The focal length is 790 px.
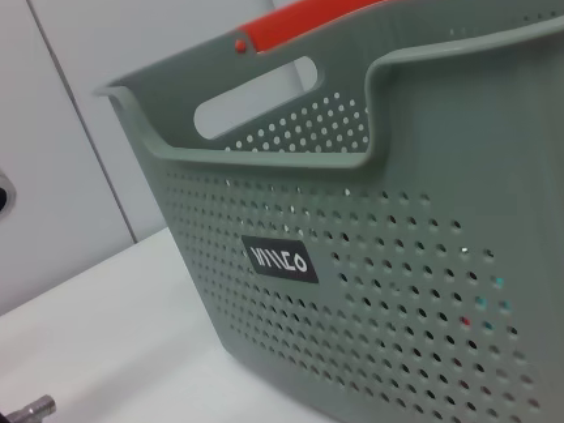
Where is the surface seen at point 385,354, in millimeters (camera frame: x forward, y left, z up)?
(346, -45, -62)

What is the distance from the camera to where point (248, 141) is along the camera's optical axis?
0.563m

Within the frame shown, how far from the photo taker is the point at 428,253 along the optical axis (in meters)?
0.292

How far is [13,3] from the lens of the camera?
75.2 centimetres

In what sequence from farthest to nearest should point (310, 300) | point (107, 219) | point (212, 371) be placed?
point (107, 219)
point (212, 371)
point (310, 300)

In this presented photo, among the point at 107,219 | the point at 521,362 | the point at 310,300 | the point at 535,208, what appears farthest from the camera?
the point at 107,219

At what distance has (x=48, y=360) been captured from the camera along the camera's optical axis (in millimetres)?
636

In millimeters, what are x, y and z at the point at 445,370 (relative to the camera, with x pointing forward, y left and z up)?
(320, -66, -63)

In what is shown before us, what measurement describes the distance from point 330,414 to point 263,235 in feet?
0.353

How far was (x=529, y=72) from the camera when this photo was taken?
22.3 cm

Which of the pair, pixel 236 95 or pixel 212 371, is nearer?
pixel 212 371

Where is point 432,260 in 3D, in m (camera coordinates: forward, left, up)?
(0.292, -0.056, -0.018)

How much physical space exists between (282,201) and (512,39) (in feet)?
0.498

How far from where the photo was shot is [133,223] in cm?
84.5

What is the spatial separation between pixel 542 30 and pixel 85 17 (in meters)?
0.647

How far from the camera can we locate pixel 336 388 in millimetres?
397

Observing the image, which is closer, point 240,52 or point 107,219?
point 240,52

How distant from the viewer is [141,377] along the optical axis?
553 mm

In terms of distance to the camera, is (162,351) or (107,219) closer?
(162,351)

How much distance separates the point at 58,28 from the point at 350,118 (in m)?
0.343

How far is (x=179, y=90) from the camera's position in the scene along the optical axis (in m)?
0.525

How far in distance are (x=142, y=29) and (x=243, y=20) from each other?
11.6 cm

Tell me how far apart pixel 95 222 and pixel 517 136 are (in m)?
0.645
